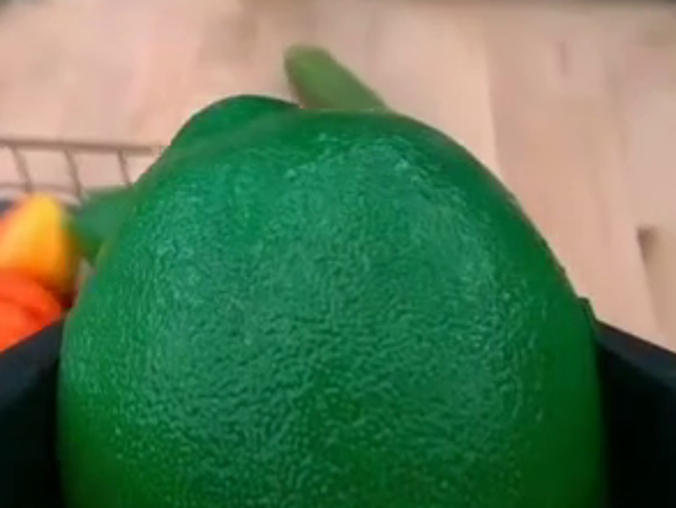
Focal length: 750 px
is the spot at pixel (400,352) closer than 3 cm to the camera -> No
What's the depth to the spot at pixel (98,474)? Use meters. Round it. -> Roughly 0.08 m
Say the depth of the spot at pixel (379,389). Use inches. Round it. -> Roughly 3 in
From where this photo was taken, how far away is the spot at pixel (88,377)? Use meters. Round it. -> Roughly 0.08 m
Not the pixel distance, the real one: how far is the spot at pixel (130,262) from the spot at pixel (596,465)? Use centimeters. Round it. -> Roughly 6 cm
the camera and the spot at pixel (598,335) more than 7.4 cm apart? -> Yes
